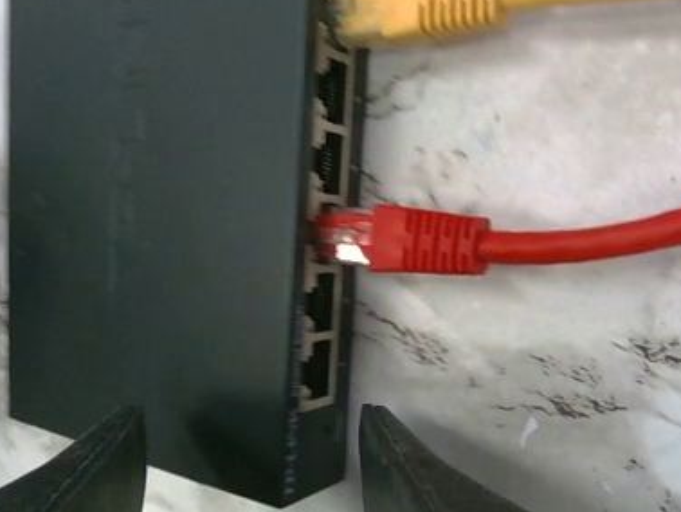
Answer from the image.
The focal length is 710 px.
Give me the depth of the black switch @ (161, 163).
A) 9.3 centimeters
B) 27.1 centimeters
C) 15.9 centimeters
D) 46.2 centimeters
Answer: C) 15.9 centimeters
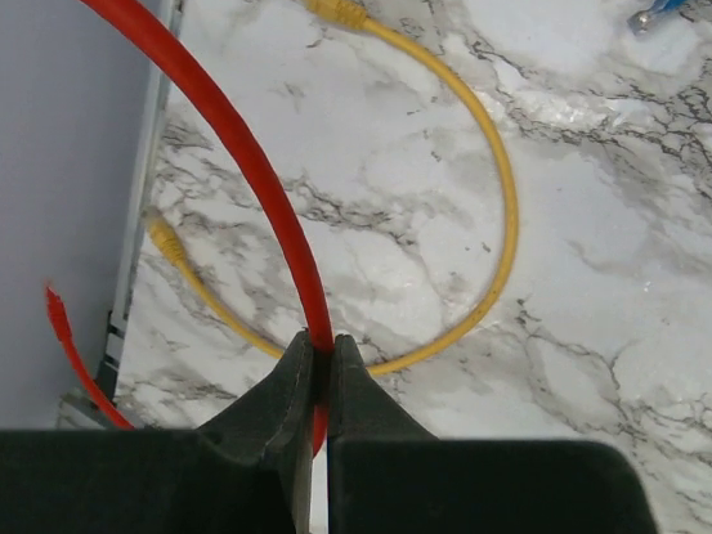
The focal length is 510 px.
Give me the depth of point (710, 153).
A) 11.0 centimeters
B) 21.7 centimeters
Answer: B) 21.7 centimeters
